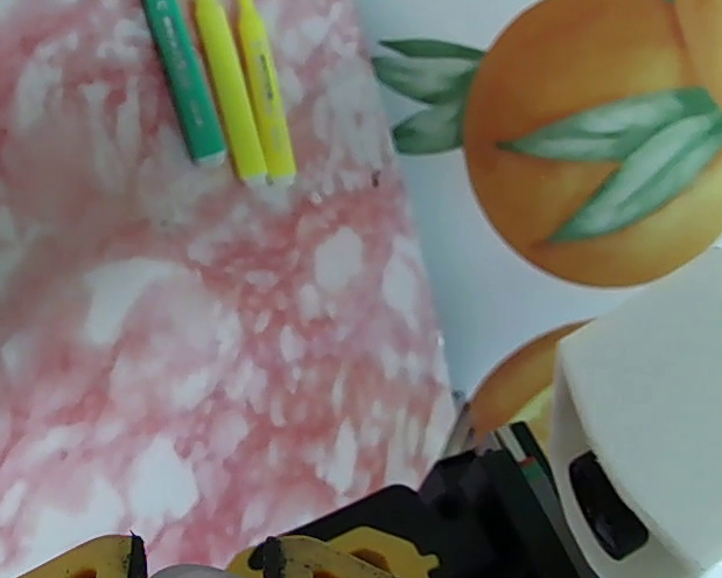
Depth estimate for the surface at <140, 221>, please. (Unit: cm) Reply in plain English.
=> The distance between the lens and the surface at <140, 221> is 33.2 cm.
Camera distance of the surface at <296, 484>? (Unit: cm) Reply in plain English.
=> Seen from the camera, the surface at <296, 484> lies at a depth of 43.7 cm.
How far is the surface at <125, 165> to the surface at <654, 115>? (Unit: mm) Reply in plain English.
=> The real-world distance between the surface at <125, 165> and the surface at <654, 115> is approximately 484 mm.
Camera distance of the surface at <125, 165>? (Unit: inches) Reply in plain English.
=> The distance between the lens and the surface at <125, 165> is 12.9 in.
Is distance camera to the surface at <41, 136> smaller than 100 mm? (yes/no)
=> No.
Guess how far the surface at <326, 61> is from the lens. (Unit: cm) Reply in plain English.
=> From the viewpoint of this photo, the surface at <326, 61> is 55.9 cm away.
